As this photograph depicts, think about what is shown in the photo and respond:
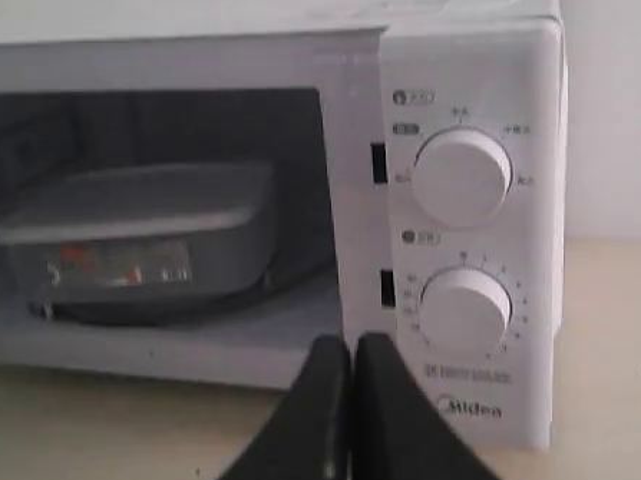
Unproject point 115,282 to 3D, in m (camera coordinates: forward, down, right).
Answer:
(0.511, 0.030, -0.144)

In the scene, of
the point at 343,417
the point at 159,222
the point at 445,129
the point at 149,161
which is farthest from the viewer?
the point at 149,161

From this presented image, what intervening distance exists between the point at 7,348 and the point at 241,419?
0.186 m

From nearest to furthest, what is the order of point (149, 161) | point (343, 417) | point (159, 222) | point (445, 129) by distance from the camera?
point (343, 417), point (445, 129), point (159, 222), point (149, 161)

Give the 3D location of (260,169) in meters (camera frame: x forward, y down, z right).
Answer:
(0.577, -0.058, -0.049)

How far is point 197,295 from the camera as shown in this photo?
0.509 metres

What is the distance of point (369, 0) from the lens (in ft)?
1.477

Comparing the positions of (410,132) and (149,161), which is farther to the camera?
(149,161)

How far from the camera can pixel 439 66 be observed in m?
0.319

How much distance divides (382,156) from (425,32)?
6.8cm

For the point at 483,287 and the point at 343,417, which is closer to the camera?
the point at 343,417

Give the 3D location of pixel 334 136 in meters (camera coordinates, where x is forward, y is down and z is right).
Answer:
(0.365, -0.054, 0.007)

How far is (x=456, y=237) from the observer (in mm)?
353

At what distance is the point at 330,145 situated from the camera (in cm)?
36.9

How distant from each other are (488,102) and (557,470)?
0.755 ft

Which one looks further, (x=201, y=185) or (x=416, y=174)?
(x=201, y=185)

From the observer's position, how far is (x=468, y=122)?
32.5 centimetres

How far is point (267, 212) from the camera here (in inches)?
20.55

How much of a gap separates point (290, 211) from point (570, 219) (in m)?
0.296

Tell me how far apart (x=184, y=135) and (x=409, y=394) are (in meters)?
0.623

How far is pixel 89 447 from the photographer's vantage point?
19.06 inches

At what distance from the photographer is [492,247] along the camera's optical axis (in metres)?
0.350

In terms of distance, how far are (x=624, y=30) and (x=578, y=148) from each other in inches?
4.45
